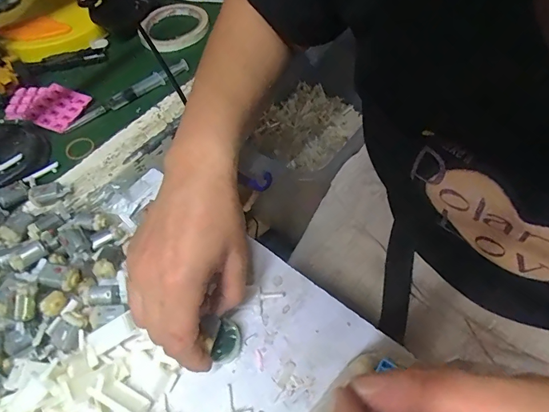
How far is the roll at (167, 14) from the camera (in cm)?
55.5
